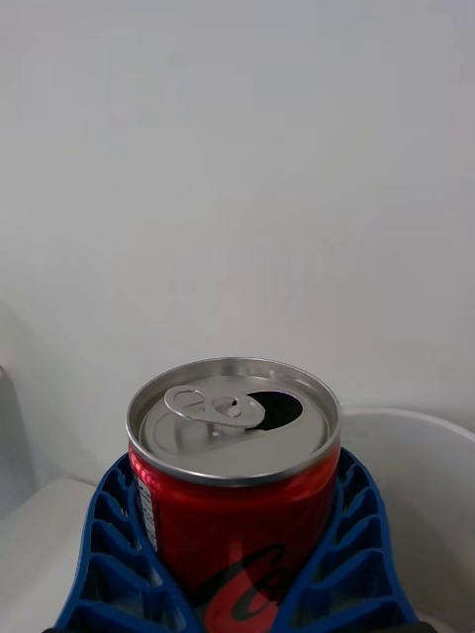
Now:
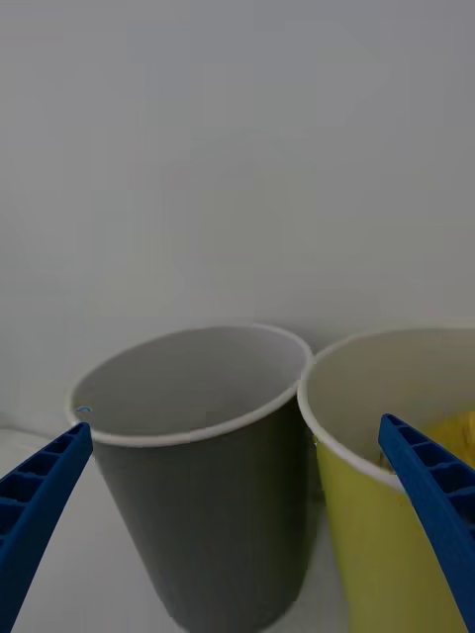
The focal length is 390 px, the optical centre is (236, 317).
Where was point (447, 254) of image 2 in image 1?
out of view
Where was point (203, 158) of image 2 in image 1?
[328, 217]
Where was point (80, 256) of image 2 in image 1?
[176, 332]
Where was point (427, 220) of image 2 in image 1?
out of view
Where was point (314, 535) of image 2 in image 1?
out of view
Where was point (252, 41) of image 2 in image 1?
[399, 59]
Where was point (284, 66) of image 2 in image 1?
[453, 86]
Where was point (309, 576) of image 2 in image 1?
out of view
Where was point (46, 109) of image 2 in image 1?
[123, 177]
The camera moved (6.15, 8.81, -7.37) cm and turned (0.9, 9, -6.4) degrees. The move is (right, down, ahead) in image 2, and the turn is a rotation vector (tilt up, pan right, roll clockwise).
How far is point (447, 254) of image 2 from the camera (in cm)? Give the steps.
In image 1: out of view, so can't triangulate
Depth ≈ 30.4 cm
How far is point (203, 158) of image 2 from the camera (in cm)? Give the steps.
In image 1: (328, 217)
Lens distortion: small
Without the rotation = (328, 217) rotated by (-0.9, -9, 6.4) degrees = (275, 233)
Parallax in y = 233 - 158 = 75 px
Pixels from centre = 233 - 317 = -84 px
Depth = (focal length × move down - pixels from centre × move ahead) / parallax = (390 × 8.81 - (-84) × (-7.37)) / 75 = (3435.9 - 619.08) / 75 = 2816.82 / 75 = 37.6 cm
